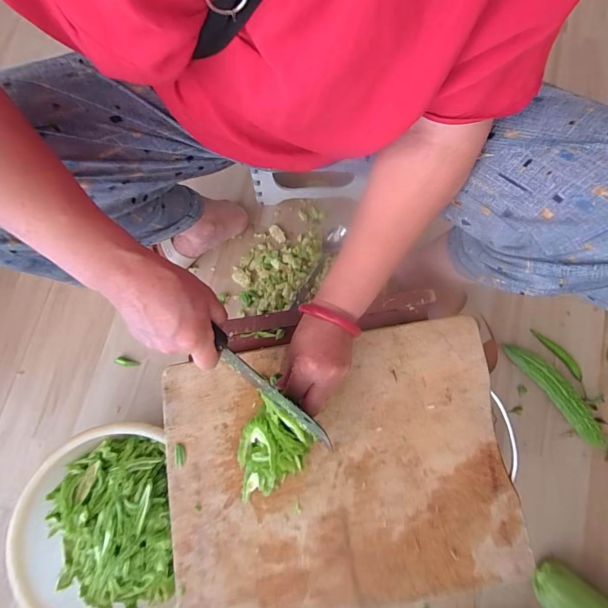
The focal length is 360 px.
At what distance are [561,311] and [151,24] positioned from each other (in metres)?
0.75

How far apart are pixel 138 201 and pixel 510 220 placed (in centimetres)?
43.7

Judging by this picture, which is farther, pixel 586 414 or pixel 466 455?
pixel 586 414

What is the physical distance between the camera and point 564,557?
593 millimetres

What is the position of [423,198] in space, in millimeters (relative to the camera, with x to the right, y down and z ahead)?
(112, -98, 316)

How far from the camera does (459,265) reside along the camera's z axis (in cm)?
42.3

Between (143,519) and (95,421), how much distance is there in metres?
0.21

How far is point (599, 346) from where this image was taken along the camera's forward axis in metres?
0.64

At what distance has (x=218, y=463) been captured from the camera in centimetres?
45.3

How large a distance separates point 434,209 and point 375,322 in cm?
18.4

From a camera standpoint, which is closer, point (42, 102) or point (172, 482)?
point (42, 102)

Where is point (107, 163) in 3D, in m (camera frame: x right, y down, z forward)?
(-0.202, -0.150, 0.393)

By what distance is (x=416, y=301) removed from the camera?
1.509 feet

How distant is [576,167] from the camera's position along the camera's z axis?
253 millimetres

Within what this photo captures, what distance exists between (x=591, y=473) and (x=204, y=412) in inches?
25.86

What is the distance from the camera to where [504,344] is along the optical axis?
653mm

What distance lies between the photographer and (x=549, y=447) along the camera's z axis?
626mm

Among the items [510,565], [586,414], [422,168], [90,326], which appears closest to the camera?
[422,168]

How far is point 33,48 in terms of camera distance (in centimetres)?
81.3

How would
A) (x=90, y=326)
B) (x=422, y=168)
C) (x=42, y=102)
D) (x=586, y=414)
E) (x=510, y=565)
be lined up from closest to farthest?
(x=422, y=168)
(x=42, y=102)
(x=510, y=565)
(x=586, y=414)
(x=90, y=326)

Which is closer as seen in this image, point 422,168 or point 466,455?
point 422,168

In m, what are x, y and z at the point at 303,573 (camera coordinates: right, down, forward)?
(0.005, 0.293, 0.429)

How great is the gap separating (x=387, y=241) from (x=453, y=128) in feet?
0.38
